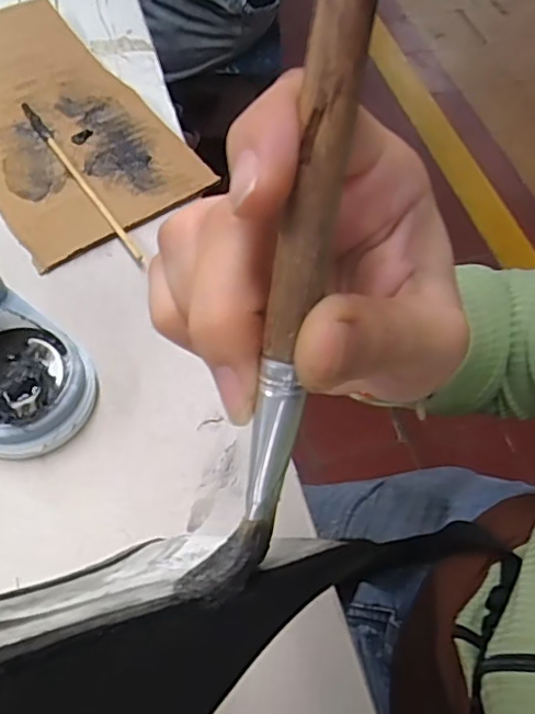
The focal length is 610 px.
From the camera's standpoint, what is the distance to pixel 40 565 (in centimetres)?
33.1

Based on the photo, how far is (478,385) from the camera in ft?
1.082

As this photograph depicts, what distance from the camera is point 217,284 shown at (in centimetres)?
13.1

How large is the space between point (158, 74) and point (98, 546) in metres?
0.423

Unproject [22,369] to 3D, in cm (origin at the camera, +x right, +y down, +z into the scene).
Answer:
(-14.4, 0.7, 36.0)

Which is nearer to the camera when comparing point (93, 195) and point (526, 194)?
point (93, 195)

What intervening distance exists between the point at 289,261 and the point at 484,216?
1614 millimetres

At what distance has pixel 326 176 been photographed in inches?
4.68

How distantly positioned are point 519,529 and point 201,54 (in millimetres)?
836

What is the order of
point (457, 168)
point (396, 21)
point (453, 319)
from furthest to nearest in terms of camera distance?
point (396, 21)
point (457, 168)
point (453, 319)

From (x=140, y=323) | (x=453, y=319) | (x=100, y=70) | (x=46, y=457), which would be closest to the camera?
(x=453, y=319)

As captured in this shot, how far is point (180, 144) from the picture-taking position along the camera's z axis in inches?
18.93

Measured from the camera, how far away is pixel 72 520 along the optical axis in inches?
13.47

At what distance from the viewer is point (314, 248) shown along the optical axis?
0.124m

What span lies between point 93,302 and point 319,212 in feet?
1.054

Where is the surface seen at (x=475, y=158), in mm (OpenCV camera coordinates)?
(589, -564, 1712)

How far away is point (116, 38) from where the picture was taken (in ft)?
1.864

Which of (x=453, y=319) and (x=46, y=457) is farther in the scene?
(x=46, y=457)

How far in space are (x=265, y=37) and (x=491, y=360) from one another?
828mm

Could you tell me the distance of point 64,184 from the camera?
1.499 ft

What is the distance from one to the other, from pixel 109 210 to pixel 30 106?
141mm

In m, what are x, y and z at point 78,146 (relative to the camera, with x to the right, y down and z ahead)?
(-0.149, -0.166, 0.476)

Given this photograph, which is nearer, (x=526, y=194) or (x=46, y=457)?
(x=46, y=457)
